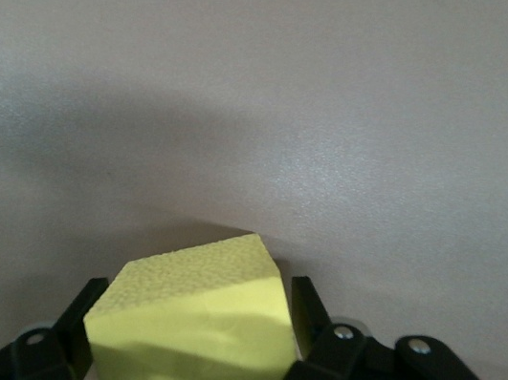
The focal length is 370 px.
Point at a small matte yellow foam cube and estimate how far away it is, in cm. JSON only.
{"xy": [200, 312], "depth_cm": 10.6}
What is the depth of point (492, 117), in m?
0.171
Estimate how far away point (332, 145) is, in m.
0.169
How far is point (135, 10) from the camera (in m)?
0.166
